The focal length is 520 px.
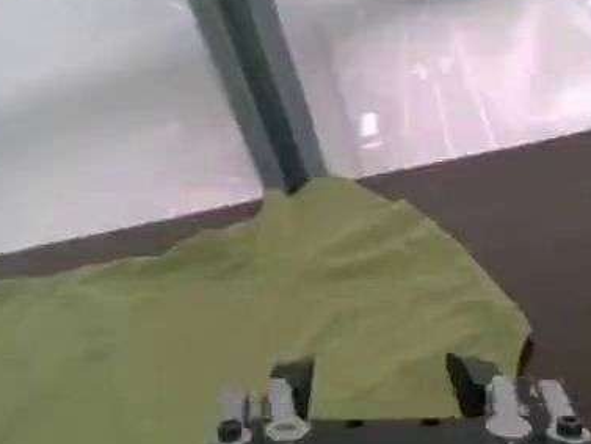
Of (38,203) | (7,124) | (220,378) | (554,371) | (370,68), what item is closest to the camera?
(554,371)

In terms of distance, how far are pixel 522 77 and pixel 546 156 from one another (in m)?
0.286

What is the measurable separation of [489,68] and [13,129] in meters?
0.748

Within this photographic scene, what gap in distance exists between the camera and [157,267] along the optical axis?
0.447 metres

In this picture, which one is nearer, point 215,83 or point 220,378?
point 220,378

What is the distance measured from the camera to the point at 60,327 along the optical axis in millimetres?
410

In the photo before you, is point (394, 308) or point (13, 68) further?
point (13, 68)

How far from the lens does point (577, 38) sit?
2.155 ft

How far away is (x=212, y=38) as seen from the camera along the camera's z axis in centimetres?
74.9

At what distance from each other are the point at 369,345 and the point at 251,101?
542mm

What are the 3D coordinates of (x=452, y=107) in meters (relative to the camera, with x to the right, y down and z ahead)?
(0.230, -0.167, 0.746)

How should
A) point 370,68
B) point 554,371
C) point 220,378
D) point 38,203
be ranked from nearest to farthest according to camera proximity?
point 554,371, point 220,378, point 38,203, point 370,68

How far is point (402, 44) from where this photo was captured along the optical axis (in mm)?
712

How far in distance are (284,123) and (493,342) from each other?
1.803 ft

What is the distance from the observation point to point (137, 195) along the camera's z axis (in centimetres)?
58.7

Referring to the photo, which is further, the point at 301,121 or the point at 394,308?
the point at 301,121

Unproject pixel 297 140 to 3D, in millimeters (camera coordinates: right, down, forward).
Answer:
(4, -91, 596)

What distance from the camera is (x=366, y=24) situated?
0.707 metres

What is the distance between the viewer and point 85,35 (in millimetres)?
782

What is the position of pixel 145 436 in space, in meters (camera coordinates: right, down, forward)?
(-0.087, 0.125, 0.309)

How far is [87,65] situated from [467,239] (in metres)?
0.649

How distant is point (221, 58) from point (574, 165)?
50.9cm

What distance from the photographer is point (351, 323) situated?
343 mm
